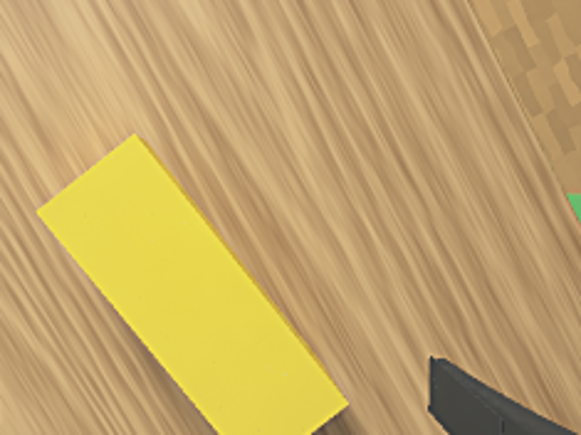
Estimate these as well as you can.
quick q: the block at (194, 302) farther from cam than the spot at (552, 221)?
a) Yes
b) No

b

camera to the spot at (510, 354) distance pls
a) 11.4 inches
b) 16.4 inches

a

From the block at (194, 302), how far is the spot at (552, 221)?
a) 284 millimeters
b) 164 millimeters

b

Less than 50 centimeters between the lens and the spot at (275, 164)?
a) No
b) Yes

b

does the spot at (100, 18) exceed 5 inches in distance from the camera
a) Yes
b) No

a

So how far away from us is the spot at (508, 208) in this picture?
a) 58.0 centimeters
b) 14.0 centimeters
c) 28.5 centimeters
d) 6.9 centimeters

c

